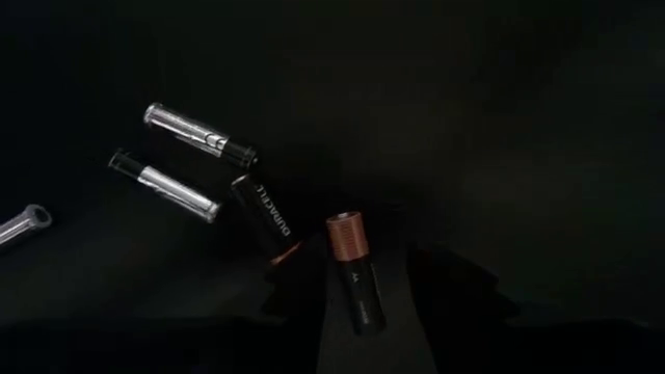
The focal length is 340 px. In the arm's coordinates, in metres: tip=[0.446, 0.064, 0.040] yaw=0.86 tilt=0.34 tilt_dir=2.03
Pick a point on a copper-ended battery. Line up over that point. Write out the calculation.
Copper-ended battery: pixel (345, 228)
Going straight down, the gripper lands at: (357, 241)
Offset right in the picture ≈ -0.005 m
Offset up in the picture ≈ 0.005 m
Picture right, in the arm's axes = (cos(yaw), sin(yaw)) = (cos(0.86), sin(0.86)) = (0.652, 0.758)
Picture up, in the arm's axes = (-sin(yaw), cos(yaw)) = (-0.758, 0.652)
Move = offset right × picture right + offset up × picture up = -0.005 × (0.652, 0.758) + 0.005 × (-0.758, 0.652) = (-0.007, -0.001) m
New position = tip + move = (0.446, 0.064) + (-0.007, -0.001) = (0.439, 0.063) m
Length of the move = √((-0.007)² + (-0.001)²) = 0.007 m
Lined up to begin with (within 0.02 m)? 0.007 < 0.02, so yes
